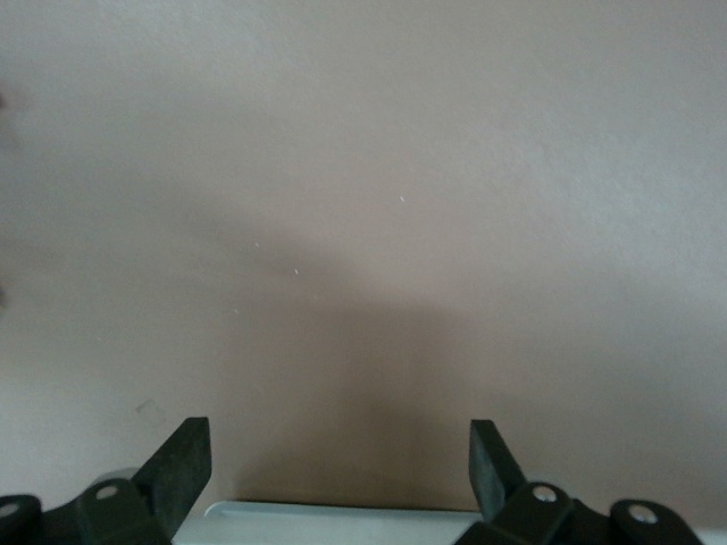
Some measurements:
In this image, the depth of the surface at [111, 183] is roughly 322 millimeters.
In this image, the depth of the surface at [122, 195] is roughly 324 millimeters.
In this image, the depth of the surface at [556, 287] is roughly 329 millimeters.
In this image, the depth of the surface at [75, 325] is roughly 356 millimeters.
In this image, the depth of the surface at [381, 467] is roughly 382 millimeters.
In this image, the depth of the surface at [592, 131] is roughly 297 millimeters.
